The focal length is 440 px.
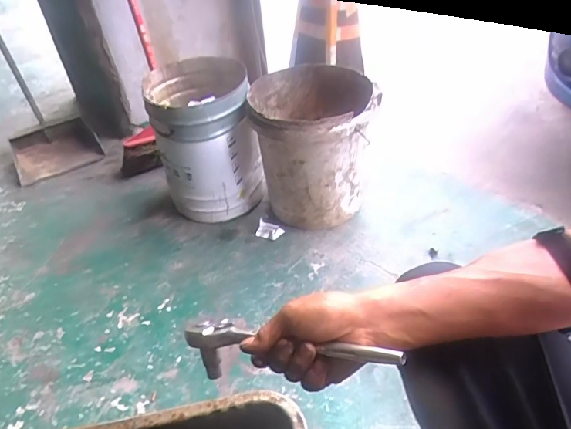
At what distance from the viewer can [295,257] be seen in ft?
3.43

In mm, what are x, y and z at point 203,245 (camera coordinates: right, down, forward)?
(-195, 74, 1050)

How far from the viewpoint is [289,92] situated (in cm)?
111.5

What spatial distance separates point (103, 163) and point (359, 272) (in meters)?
0.84

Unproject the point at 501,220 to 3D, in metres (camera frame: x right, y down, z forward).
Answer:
(0.541, 0.014, 1.106)

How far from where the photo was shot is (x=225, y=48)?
4.885ft

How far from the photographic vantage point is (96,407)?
2.640 feet

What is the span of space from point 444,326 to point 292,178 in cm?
65.5

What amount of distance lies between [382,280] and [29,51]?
1633 mm

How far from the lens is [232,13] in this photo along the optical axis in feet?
4.29

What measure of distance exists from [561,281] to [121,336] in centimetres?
80.5

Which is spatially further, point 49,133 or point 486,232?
point 49,133

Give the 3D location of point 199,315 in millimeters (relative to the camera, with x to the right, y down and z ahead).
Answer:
(-181, 212, 934)

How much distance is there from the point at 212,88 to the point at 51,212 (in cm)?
56.0

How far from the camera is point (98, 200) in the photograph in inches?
48.85

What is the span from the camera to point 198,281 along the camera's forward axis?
3.282 feet

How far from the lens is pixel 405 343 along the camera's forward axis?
1.251 ft

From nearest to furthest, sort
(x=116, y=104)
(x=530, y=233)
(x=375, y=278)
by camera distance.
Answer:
1. (x=375, y=278)
2. (x=530, y=233)
3. (x=116, y=104)

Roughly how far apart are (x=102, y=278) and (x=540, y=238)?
922mm

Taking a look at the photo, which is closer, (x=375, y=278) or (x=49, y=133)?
(x=375, y=278)

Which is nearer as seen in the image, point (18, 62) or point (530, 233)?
point (530, 233)

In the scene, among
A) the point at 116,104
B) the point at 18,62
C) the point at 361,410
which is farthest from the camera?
the point at 18,62

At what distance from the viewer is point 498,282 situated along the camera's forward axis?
372 millimetres
